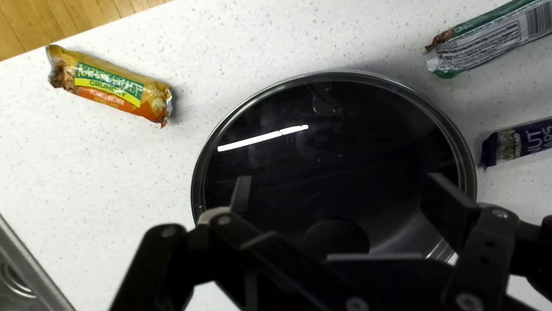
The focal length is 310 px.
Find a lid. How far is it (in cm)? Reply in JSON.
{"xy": [336, 144], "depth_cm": 35.0}
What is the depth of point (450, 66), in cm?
30.0
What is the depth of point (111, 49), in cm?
32.3
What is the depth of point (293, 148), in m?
0.354
